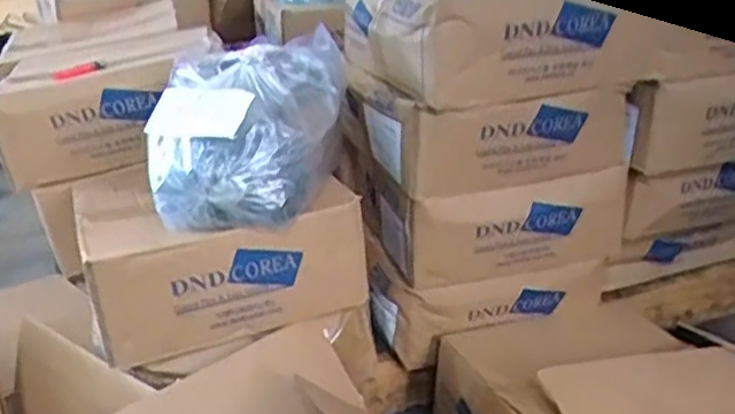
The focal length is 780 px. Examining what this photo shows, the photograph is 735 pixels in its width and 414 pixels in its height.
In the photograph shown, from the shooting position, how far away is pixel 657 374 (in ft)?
3.030

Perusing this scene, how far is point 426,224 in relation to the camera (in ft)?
3.398

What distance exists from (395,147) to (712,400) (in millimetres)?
498

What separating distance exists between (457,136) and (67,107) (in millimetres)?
556

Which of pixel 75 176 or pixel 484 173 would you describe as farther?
pixel 75 176

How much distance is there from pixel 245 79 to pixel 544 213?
1.402 ft

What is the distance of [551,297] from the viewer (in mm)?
1100

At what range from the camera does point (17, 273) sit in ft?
6.619

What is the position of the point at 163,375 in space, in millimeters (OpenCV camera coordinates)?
(-245, 202, 935)

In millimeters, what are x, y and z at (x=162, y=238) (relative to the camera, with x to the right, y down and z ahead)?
(-241, 37, 911)

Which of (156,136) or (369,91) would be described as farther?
(369,91)

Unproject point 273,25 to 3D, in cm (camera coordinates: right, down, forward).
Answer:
(-20.7, -40.1, 172.2)

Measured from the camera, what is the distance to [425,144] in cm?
98.8

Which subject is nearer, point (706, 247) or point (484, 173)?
point (484, 173)

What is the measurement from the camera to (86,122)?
1112 mm

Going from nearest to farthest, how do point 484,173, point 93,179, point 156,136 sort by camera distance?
1. point 156,136
2. point 484,173
3. point 93,179

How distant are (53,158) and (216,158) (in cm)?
38.1

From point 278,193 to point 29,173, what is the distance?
0.460 meters

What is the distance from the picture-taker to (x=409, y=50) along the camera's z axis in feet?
3.233

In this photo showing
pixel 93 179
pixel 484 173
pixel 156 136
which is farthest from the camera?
pixel 93 179

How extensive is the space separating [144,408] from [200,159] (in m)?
0.284

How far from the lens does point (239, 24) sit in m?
1.850

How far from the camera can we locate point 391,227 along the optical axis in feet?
3.741
